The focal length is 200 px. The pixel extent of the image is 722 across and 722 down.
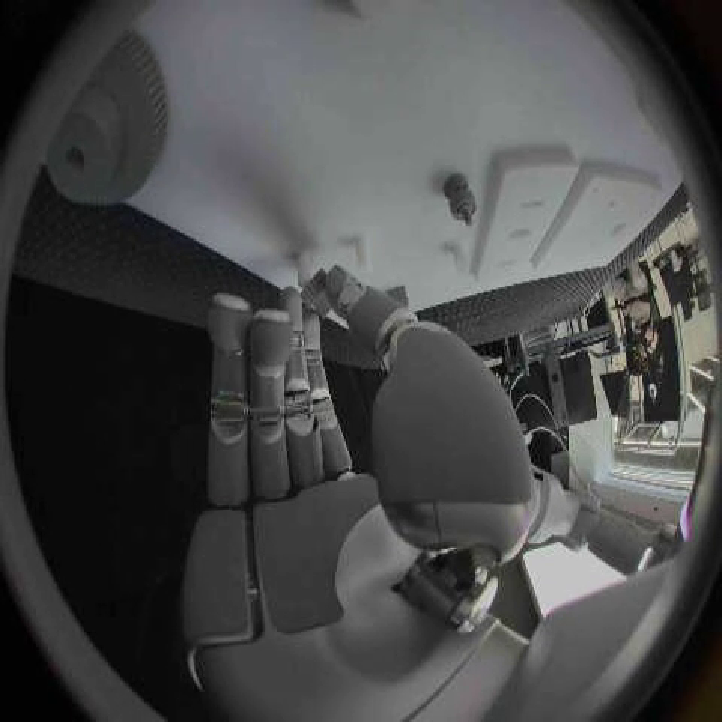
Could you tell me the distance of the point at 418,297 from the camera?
212 mm

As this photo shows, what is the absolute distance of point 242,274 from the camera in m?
0.14

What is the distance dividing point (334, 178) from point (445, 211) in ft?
0.22

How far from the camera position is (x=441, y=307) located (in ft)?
0.83

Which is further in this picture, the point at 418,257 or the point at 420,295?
the point at 420,295

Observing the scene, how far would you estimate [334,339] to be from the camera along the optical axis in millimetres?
322

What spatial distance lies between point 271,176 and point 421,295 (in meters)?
0.17

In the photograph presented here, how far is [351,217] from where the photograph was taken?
0.339ft

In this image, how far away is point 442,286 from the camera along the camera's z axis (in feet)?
0.63

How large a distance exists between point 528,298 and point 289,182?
1.134ft

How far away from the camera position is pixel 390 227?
0.375 ft

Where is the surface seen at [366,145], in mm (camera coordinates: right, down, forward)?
(5, -72, 66)

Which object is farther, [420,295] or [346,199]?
[420,295]

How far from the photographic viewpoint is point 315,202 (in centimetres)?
9.0

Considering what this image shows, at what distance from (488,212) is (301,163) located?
4.23 inches

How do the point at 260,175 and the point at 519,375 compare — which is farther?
the point at 519,375

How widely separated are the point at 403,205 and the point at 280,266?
0.289ft

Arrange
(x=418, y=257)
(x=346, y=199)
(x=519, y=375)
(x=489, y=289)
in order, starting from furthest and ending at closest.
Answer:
1. (x=519, y=375)
2. (x=489, y=289)
3. (x=418, y=257)
4. (x=346, y=199)

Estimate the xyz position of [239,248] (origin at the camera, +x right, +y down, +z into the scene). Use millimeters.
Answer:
(-71, -56, 106)

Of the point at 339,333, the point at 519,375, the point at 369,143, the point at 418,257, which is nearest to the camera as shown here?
the point at 369,143

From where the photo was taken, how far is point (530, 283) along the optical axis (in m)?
0.20

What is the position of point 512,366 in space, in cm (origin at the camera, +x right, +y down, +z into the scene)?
(98.7, 2.7, 105.0)

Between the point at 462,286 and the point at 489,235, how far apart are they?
0.09 metres
